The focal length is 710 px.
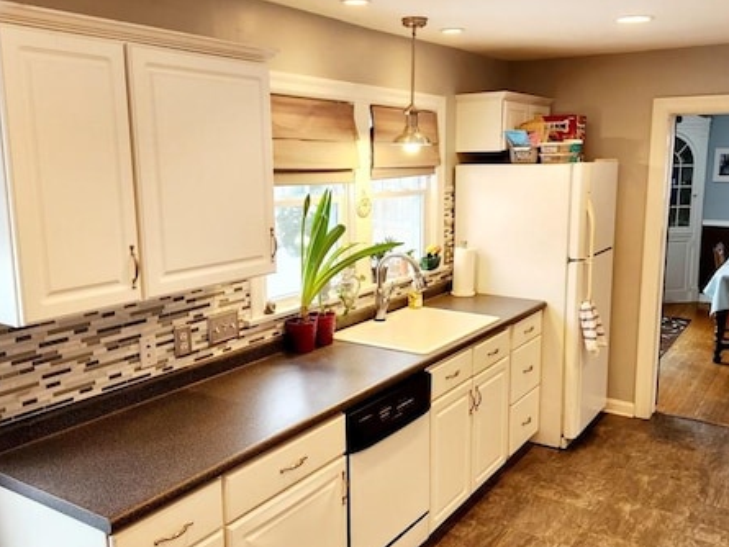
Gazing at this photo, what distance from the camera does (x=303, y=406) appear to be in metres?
2.28

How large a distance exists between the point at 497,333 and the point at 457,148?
126 centimetres

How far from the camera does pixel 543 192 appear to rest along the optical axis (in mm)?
3803

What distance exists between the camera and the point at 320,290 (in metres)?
3.03

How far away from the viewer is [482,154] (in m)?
4.25

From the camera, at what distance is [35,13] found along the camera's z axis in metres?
1.65

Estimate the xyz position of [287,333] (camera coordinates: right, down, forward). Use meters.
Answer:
(-0.32, 0.25, 2.94)

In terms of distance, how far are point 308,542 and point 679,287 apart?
21.7ft

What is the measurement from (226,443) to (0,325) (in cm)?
69

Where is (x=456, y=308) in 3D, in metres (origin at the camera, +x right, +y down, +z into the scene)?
(0.48, 0.19, 3.73)

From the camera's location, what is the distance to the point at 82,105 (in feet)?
5.87

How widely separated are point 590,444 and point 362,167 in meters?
2.12

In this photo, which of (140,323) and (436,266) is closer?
(140,323)

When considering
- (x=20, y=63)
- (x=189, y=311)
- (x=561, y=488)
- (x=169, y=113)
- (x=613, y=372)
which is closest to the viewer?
(x=20, y=63)

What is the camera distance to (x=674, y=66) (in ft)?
13.4

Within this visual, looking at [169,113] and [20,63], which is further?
[169,113]

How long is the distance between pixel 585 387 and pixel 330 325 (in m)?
1.79

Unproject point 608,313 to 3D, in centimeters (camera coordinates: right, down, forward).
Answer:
(151, 25, 437)

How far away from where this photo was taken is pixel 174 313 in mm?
2460

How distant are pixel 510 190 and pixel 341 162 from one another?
3.84 ft

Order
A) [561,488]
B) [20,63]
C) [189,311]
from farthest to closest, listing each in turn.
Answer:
[561,488] → [189,311] → [20,63]

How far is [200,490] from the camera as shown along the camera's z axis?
1818mm

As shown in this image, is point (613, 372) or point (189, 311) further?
point (613, 372)
